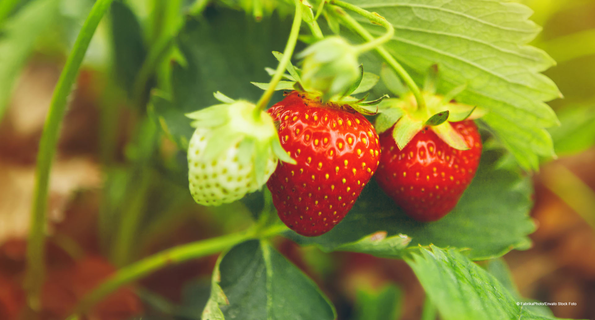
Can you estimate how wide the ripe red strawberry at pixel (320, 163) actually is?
2.5 cm
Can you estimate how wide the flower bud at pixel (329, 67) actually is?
1.4 cm
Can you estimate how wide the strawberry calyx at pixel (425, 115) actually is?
3.1 cm
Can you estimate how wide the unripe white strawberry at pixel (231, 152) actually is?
2.5 cm
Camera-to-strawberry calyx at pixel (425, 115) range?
15.9 cm
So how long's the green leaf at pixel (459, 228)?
8.0 cm
